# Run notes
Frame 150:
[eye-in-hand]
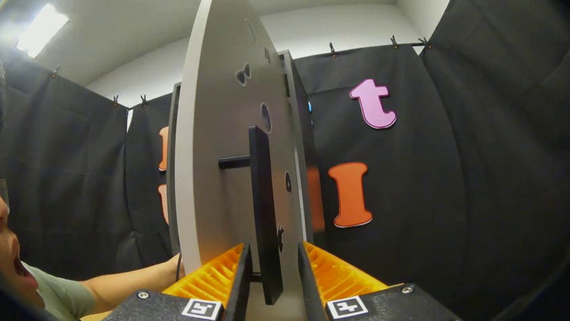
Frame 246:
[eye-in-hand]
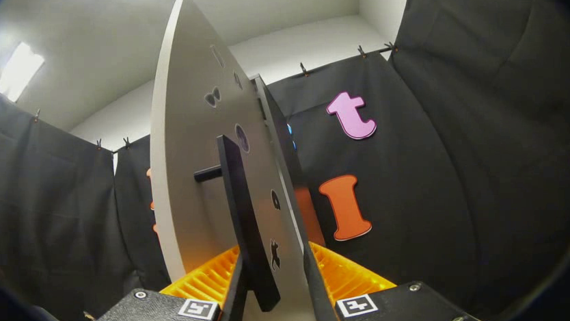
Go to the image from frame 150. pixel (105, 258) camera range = 72.5 cm
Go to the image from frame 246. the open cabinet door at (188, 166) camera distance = 13.8 cm
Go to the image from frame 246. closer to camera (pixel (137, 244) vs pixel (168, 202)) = pixel (168, 202)
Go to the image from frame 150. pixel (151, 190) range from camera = 89.5 cm
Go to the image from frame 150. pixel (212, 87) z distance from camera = 13.9 cm
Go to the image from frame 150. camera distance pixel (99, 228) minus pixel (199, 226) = 69.3 cm
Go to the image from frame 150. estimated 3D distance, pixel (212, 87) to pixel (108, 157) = 124.4 cm
